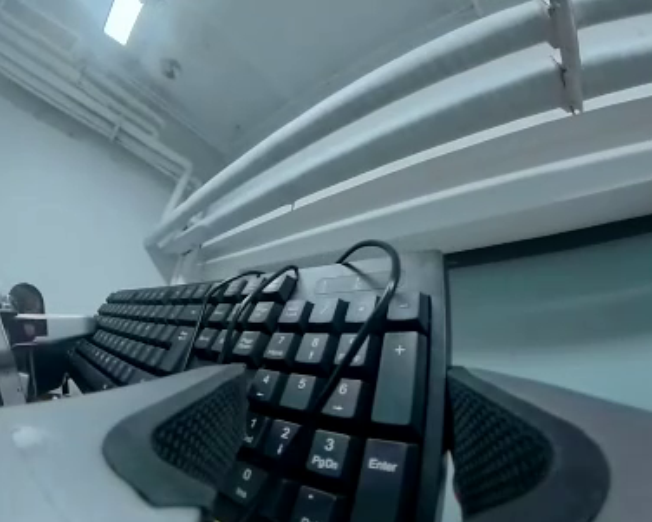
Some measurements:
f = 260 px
Operator: What's the camera's distance to the surface at 250,243?
Robot: 6 feet
Operator: Please report the distance between the lens and the surface at 207,87.
Robot: 6 feet
Operator: Please tell me the depth of the surface at 311,212 as seen from the camera.
Robot: 4 feet
